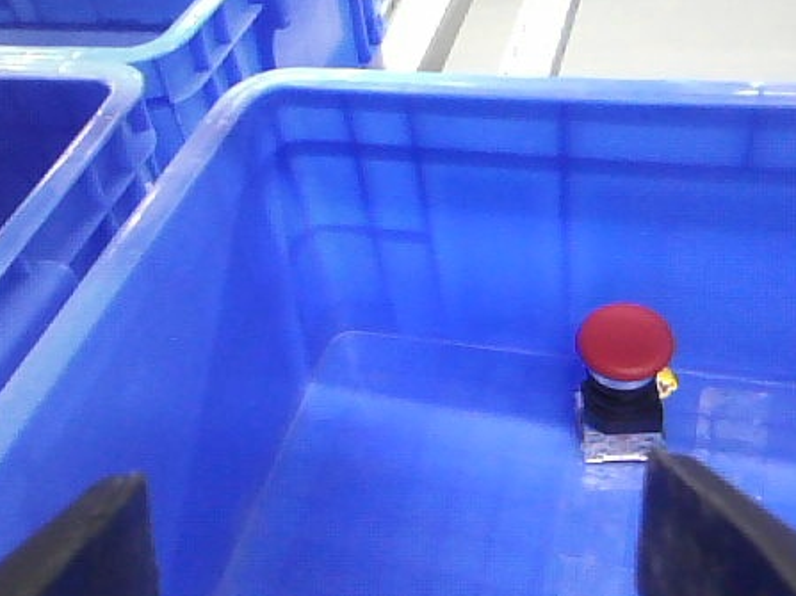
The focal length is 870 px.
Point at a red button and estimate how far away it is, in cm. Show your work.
Position in the image: (625, 344)
Edge pixels: (577, 341), (674, 341)
Size in the image = 674 - 577 = 97 px
True size ~ 3.7 cm
Depth = focal length * true size / size in the image = 870 * 3.7 / 97 = 33.2 cm
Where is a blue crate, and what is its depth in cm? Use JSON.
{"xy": [321, 340], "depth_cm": 45.4}
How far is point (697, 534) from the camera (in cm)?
9.7
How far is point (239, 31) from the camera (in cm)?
46.3
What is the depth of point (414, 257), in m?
0.414
